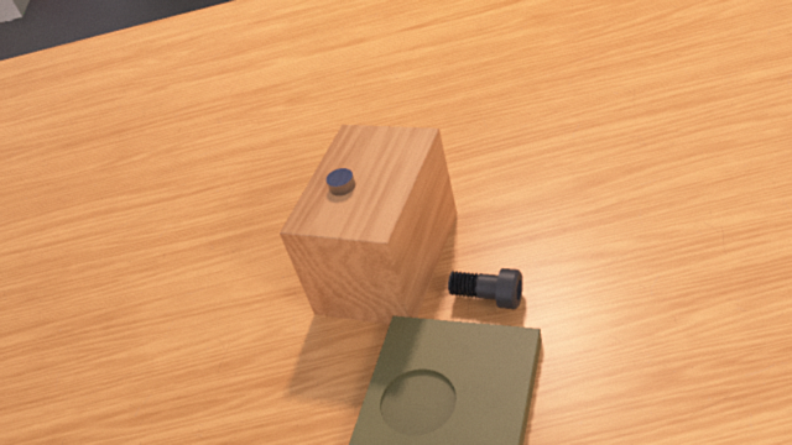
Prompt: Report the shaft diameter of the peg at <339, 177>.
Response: 0.017 meters

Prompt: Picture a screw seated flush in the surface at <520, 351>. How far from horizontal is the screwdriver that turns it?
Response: 90 deg

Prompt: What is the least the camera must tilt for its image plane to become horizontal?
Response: 48 deg

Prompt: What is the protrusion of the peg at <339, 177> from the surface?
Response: 0.008 meters

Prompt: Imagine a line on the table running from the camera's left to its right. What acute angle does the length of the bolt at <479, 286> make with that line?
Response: 18 deg

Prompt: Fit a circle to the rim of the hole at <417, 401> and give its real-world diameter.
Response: 0.043 meters

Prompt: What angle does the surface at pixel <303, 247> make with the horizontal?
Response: 90 deg

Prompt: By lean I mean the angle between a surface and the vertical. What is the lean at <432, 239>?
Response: 0 deg

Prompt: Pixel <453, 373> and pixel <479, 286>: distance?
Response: 0.062 meters

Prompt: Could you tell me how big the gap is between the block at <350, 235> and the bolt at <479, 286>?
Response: 0.019 meters

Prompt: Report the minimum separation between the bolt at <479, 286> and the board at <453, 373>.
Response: 0.015 meters

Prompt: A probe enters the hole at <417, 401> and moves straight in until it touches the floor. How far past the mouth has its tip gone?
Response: 0.003 meters

